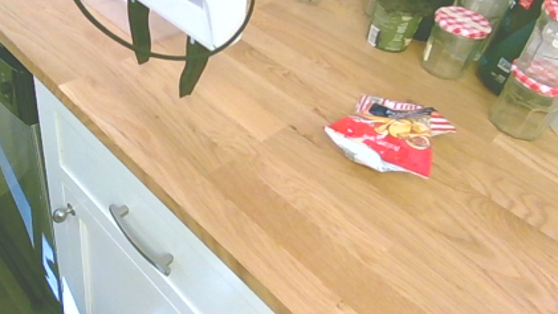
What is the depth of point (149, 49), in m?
0.667
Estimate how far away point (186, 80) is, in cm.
60.2
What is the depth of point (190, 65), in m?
0.586
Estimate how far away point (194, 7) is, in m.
0.533
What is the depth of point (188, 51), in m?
0.578
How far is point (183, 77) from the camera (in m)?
0.604
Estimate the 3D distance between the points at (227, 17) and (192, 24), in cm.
4.8
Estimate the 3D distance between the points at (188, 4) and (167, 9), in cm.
3.9
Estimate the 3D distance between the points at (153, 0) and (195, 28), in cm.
7.2
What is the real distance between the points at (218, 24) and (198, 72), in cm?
10.6
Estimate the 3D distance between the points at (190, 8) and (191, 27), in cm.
2.0
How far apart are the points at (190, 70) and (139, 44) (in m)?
0.096
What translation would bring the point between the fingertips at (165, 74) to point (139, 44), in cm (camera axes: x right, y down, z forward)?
-3.2, -3.9, -0.1
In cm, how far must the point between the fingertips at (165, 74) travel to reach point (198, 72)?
6.3
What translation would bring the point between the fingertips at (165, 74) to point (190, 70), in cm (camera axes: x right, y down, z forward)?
3.4, -0.3, -6.1
